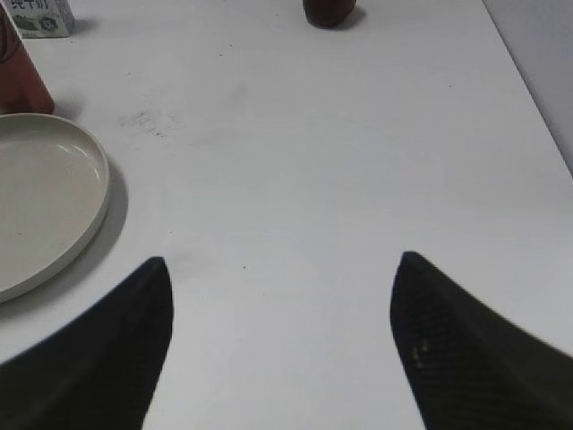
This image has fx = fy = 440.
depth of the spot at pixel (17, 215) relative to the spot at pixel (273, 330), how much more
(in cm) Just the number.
6.8
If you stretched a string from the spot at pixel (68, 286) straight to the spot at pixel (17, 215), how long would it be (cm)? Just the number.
9.9
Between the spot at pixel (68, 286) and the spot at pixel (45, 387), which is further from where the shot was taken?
spot at pixel (68, 286)
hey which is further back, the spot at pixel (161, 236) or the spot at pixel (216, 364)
spot at pixel (161, 236)
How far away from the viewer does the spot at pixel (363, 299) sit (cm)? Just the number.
36.0
